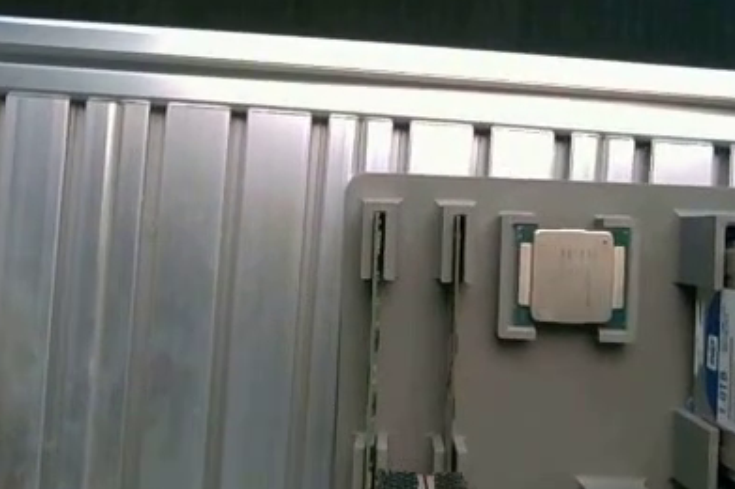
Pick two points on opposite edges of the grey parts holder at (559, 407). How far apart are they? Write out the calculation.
Physical span ≈ 16.9 cm
Edges: (340, 370), (691, 385)
Span in the image = √((691 - 340)² + (385 - 370)²) = 351 px
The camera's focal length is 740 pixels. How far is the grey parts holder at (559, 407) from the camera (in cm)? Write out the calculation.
Depth = focal length × physical span / span in the image = 740 × 16.9 / 351 = 35.6 cm
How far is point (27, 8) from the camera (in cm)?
119.5
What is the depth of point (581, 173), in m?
0.364
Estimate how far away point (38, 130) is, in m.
0.362
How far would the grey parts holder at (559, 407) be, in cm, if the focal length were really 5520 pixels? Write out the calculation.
Depth = focal length × physical span / span in the image = 5520 × 16.9 / 351 = 265.8 cm
